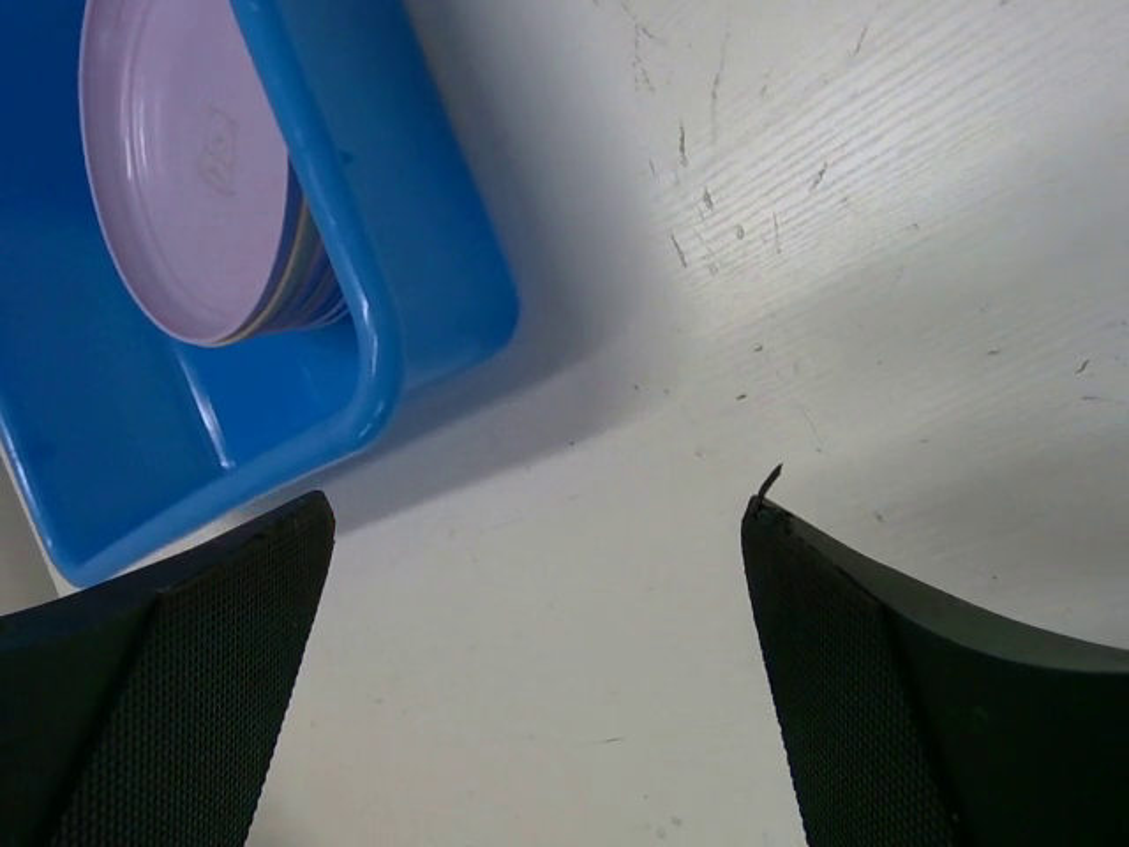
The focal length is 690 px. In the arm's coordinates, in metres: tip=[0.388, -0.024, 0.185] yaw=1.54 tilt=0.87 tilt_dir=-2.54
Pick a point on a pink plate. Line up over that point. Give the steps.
Pink plate: pixel (198, 202)
Going straight down, the gripper lands at: (788, 401)
Error right in the picture ≈ -0.300 m
Error up in the picture ≈ 0.089 m
Picture right, in the arm's axes = (cos(yaw), sin(yaw)) = (cos(1.54), sin(1.54)) = (0.031, 1.000)
Picture up, in the arm's axes = (-sin(yaw), cos(yaw)) = (-1.000, 0.031)
Move = error right * picture right + error up * picture up = -0.300 * (0.031, 1.000) + 0.089 * (-1.000, 0.031) = (-0.098, -0.297) m
Target = tip + move = (0.388, -0.024) + (-0.098, -0.297) = (0.290, -0.321) m
Distance to move = sqrt((-0.098)^2 + (-0.297)^2) = 0.313 m
Lined up to begin with (within 0.02 m)? 0.313 >= 0.02, so no
